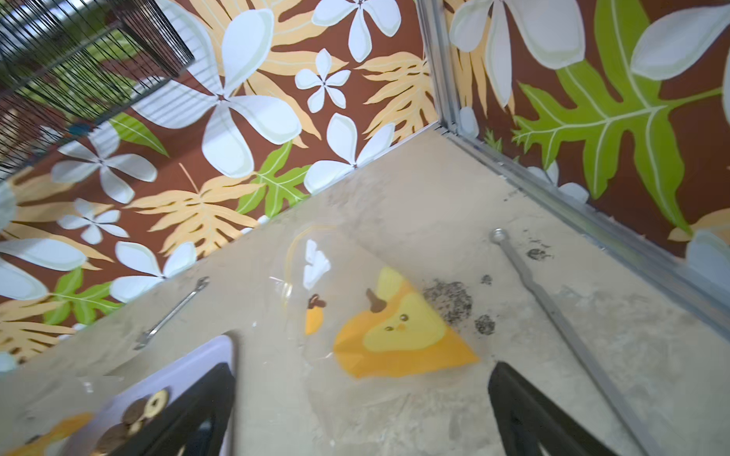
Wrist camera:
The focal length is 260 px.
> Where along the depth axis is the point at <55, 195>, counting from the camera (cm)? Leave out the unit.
44.9
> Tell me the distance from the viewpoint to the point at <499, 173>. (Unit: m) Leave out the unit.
0.386
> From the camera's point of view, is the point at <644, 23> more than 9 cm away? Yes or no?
yes
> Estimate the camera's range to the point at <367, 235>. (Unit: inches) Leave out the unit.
16.1
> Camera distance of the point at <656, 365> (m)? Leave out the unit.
0.200
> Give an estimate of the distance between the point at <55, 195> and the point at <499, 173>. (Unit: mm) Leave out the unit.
744
